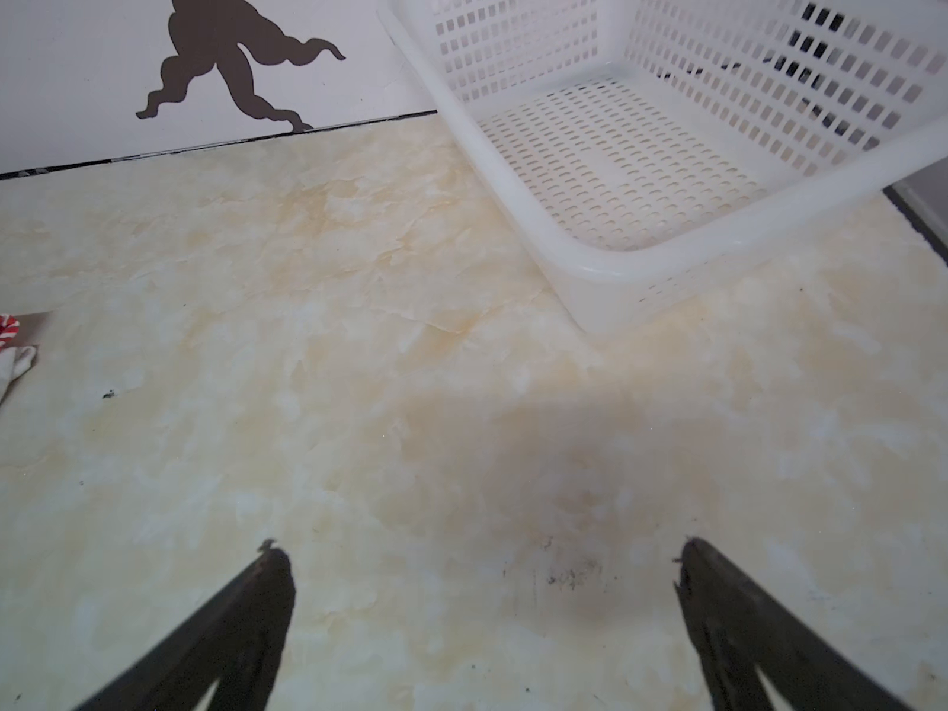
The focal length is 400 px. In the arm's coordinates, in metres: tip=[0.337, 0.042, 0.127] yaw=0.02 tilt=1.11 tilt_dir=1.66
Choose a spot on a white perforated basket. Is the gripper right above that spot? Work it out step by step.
White perforated basket: pixel (673, 134)
Spot straight below the gripper: (523, 619)
Offset right in the picture ≈ 0.151 m
Offset up in the picture ≈ 0.340 m
Picture right, in the arm's axes = (cos(yaw), sin(yaw)) = (cos(0.02), sin(0.02)) = (1.000, 0.020)
Picture up, in the arm's axes = (-sin(yaw), cos(yaw)) = (-0.020, 1.000)
Move = offset right · picture right + offset up · picture up = 0.151 · (1.000, 0.020) + 0.340 · (-0.020, 1.000) = (0.144, 0.343) m
Goal = tip + move = (0.337, 0.042) + (0.144, 0.343) = (0.481, 0.385) m
Length of the move = √(0.144² + 0.343²) = 0.372 m
Lined up (within 0.02 m)? 0.372 ≥ 0.02, so no
